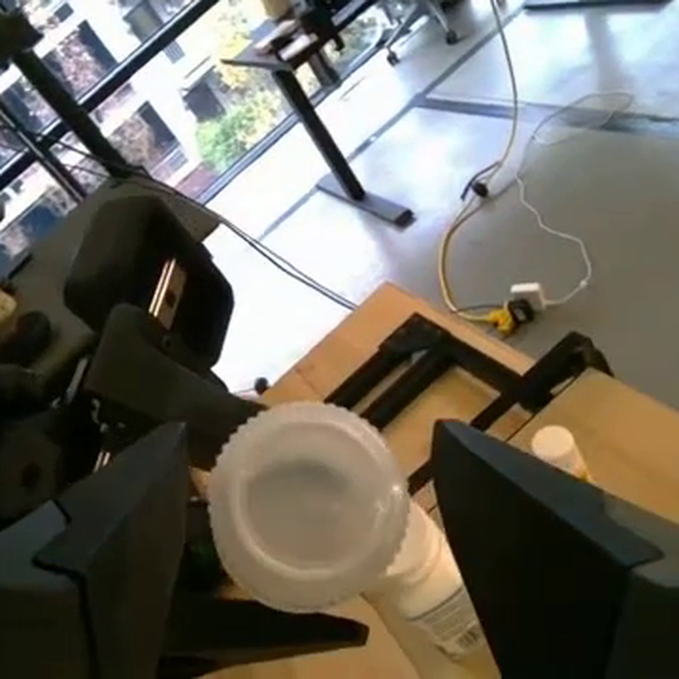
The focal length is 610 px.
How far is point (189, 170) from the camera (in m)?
3.42
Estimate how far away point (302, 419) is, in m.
0.10
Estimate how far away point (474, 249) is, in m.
2.01
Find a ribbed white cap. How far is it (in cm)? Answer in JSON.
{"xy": [304, 508], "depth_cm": 9.9}
